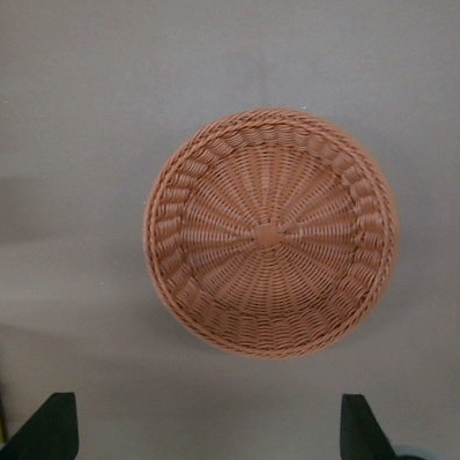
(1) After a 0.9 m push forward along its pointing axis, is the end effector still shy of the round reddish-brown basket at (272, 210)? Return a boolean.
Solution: false
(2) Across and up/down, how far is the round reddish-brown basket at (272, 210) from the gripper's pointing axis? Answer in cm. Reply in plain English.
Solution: In the tool frame, pointing the fingers straight at the round reddish-brown basket at (272, 210) calls for a shift of 4.7 cm to the right and 4.3 cm up.
